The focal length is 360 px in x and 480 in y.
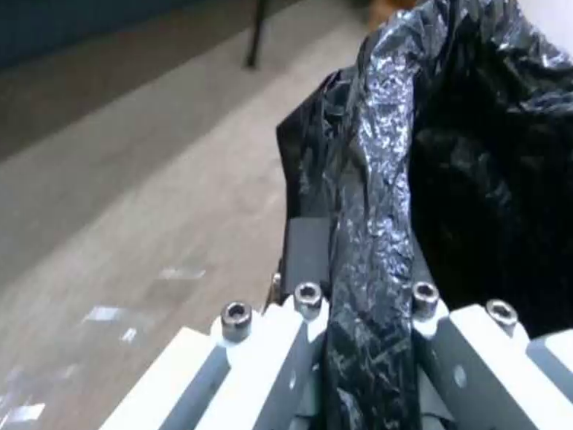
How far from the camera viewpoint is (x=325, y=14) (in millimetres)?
1235

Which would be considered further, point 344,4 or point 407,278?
point 344,4

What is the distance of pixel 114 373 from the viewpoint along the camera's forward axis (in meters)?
0.43

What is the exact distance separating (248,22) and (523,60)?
0.96m

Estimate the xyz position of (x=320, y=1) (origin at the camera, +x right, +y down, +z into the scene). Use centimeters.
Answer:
(12.7, -58.7, 129.1)

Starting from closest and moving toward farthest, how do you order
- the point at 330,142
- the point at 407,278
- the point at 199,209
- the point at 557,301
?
the point at 407,278
the point at 330,142
the point at 557,301
the point at 199,209

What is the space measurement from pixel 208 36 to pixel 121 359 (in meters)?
0.67

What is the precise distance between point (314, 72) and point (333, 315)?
0.94 metres

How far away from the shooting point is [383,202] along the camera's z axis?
0.359 ft

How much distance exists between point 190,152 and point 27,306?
0.32 m

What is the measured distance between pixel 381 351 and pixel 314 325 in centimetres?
1.9

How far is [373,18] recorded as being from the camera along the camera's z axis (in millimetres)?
1292

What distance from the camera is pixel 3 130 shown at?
0.57 metres

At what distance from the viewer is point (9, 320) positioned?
1.408 feet

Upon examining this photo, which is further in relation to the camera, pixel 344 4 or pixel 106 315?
pixel 344 4

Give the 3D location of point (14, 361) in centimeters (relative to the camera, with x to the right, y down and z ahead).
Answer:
(-29.7, 12.0, 40.7)

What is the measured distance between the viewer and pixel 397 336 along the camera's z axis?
0.09m

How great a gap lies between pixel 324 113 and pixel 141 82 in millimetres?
673

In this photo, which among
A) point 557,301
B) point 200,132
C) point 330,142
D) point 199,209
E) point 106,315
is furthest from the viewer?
point 200,132

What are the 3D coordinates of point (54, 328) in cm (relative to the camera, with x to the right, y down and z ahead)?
(-27.4, 10.0, 43.7)

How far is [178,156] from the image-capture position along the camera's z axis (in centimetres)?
66.0

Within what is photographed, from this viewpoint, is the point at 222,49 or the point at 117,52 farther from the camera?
the point at 222,49

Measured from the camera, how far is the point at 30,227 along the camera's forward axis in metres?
0.50
